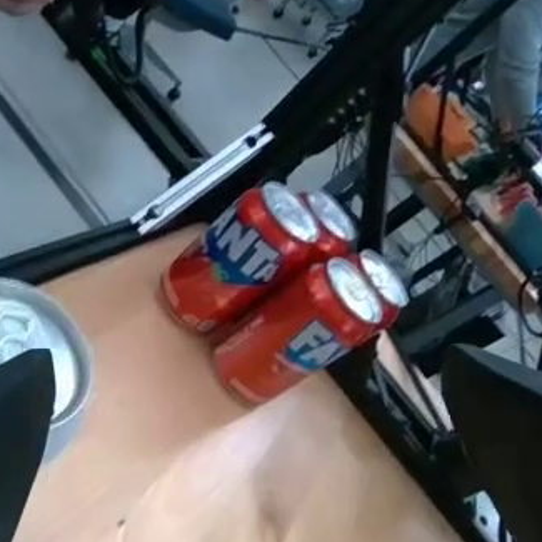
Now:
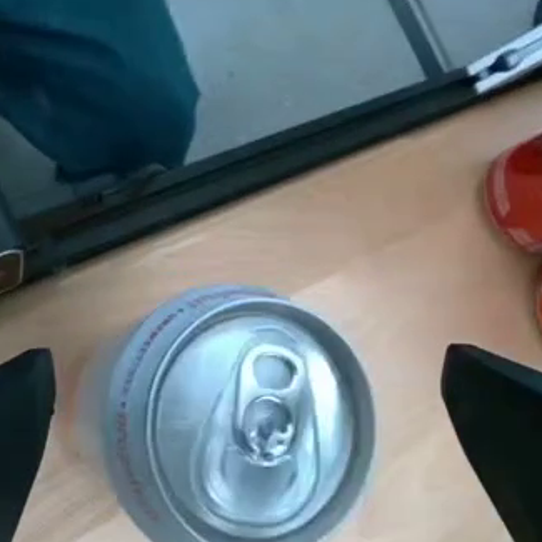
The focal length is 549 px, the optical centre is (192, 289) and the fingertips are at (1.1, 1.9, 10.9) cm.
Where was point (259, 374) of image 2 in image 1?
[3, 326]
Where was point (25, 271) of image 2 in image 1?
out of view
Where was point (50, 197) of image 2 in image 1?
out of view
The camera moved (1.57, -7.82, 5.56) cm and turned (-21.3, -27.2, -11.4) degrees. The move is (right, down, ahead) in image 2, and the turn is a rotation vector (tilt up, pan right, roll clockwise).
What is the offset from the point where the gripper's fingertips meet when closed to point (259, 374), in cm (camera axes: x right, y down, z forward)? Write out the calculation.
In image 1: (3, 326)
Lens distortion: small
Without the rotation = (3, 326) rotated by (21.3, 27.2, 11.4) degrees = (287, 104)
Disparity in y = 104 - 374 = -270 px
Pixels from centre = 104 - 289 = -185 px
Depth = (focal length × move down - pixels from centre × move ahead) / disparity = (549 × (-7.82) - (-185) × 5.56) / (-270) = (-4293.18 - (-1028.6)) / (-270) = -3264.58 / (-270) = 12.1 cm
Right of the camera = (x - centre x) × depth / focal length = (259 - 192) × 12.1 / 549 = 1.5 cm
Down from the camera = (y - centre y) × depth / focal length = (374 - 289) × 12.1 / 549 = 1.9 cm
Offset = (right, down, depth) - fingertips = (1.5, 1.9, 12.1) - (1.1, 1.9, 10.9) = (0.4, 0.0, 1.2) cm
Is that point where the fingertips would close? maybe
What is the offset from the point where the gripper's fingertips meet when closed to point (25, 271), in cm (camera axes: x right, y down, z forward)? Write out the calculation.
In image 1: out of view, so can't triangulate
Estimated depth ≈ 21.9 cm
Right of the camera = (x - centre x) × depth / focal length = (25 - 192) × 21.9 / 549 = -6.7 cm
Down from the camera = (y - centre y) × depth / focal length = (271 - 289) × 21.9 / 549 = -0.7 cm
Offset = (right, down, depth) - fingertips = (-6.7, -0.7, 21.9) - (1.1, 1.9, 10.9) = (-7.8, -2.6, 11.0) cm
Is that point where the fingertips would close? no
